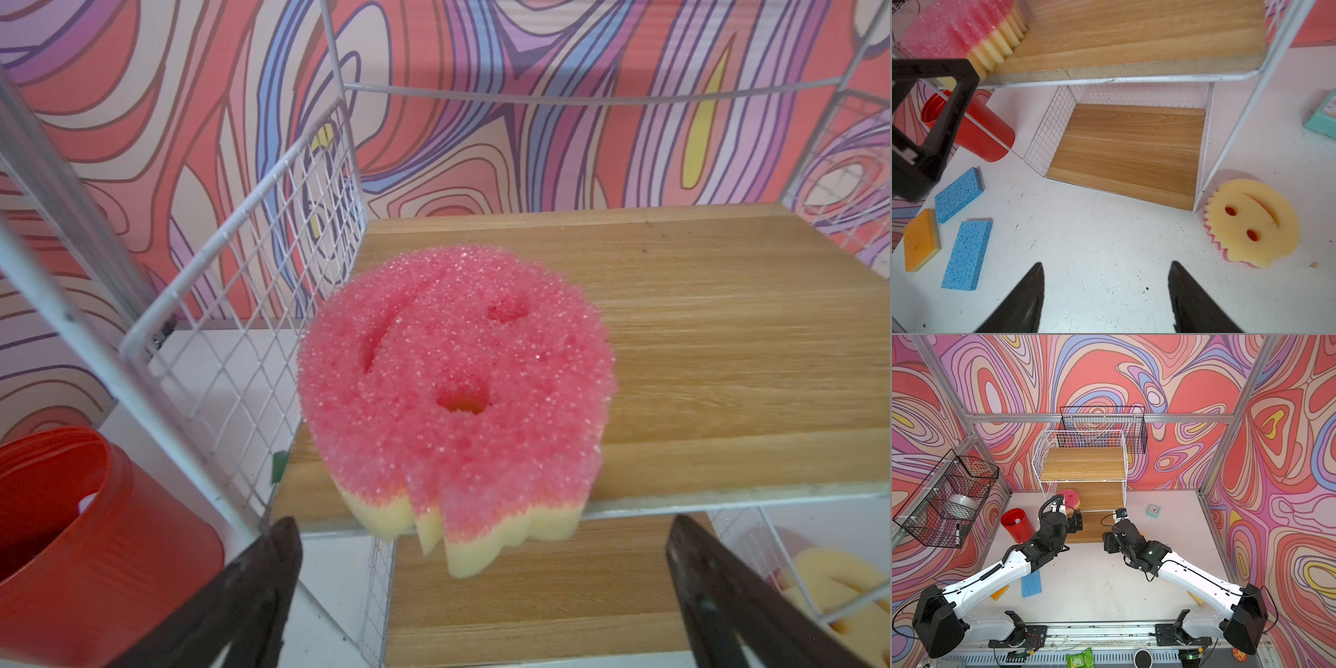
Say whether I should move up or down, in my camera's view, to point at the pink smiley sponge at pixel (453, 376). Answer in JSON.
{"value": "up"}
how far forward must the claw go to be level with the pink smiley sponge at pixel (453, 376)
Use m. No need to be exact. Answer in JSON.
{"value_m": 0.03}
